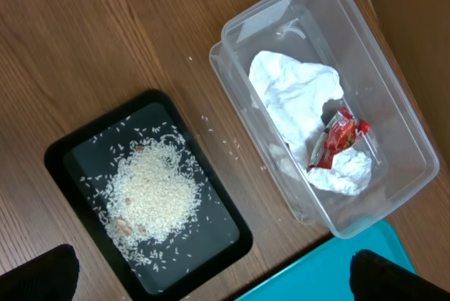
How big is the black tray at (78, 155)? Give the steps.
Real size ≈ 28.8 cm
Edges: (98, 118), (203, 282)
Size in pixels = √((203 − 98)² + (282 − 118)²) = 195 px
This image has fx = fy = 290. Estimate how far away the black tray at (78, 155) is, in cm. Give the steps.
Distance = focal length × real size / size in pixels = 290 × 28.8 / 195 = 42.8 cm
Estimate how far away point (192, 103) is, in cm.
44.0
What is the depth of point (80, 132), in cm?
40.9
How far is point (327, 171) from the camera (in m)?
0.44
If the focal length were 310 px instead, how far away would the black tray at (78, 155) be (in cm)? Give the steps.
Distance = focal length × real size / size in pixels = 310 × 28.8 / 195 = 45.8 cm
